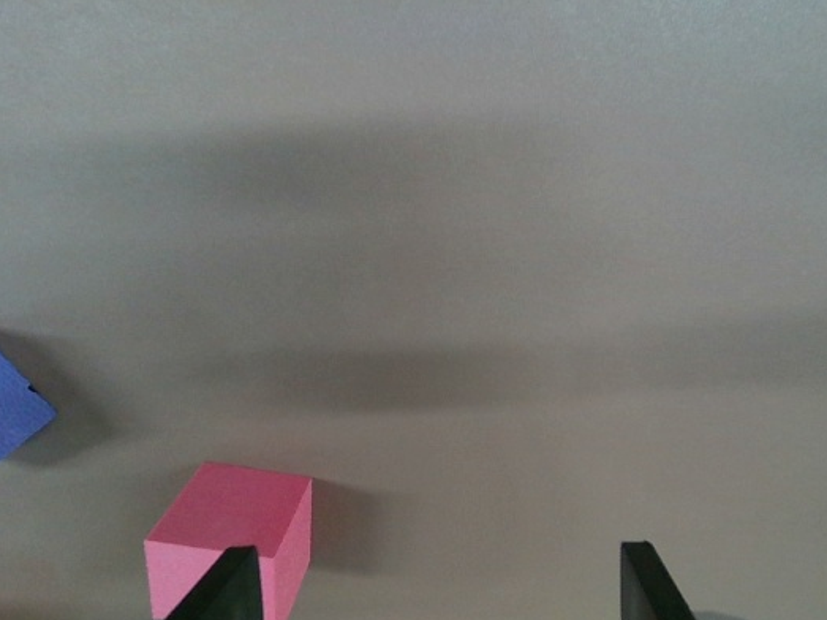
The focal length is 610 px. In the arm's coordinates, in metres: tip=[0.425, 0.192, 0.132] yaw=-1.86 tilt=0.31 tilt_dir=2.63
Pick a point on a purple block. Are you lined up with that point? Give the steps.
Purple block: at (10, 412)
Where the gripper would land: (475, 341)
Error right in the image ≈ -0.226 m
Error up in the image ≈ -0.032 m
Image right, in the arm's axes = (cos(yaw), sin(yaw)) = (cos(-1.86), sin(-1.86)) = (-0.285, -0.958)
Image up, in the arm's axes = (-sin(yaw), cos(yaw)) = (0.958, -0.285)
Move = error right × image right + error up × image up = -0.226 × (-0.285, -0.958) + (-0.032) × (0.958, -0.285) = (0.034, 0.226) m
Target = tip + move = (0.425, 0.192) + (0.034, 0.226) = (0.459, 0.418) m
Length of the move = √(0.034² + 0.226²) = 0.229 m
Lined up (within 0.02 m)? 0.229 ≥ 0.02, so no
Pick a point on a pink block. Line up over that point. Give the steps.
Pink block: at (231, 506)
Where the gripper would land: (475, 341)
Error right in the image ≈ -0.120 m
Error up in the image ≈ -0.080 m
Image right, in the arm's axes = (cos(yaw), sin(yaw)) = (cos(-1.86), sin(-1.86)) = (-0.285, -0.958)
Image up, in the arm's axes = (-sin(yaw), cos(yaw)) = (0.958, -0.285)
Move = error right × image right + error up × image up = -0.120 × (-0.285, -0.958) + (-0.080) × (0.958, -0.285) = (-0.042, 0.138) m
Target = tip + move = (0.425, 0.192) + (-0.042, 0.138) = (0.383, 0.330) m
Length of the move = √((-0.042)² + 0.138²) = 0.144 m
Already lined up (within 0.02 m)? 0.144 ≥ 0.02, so no
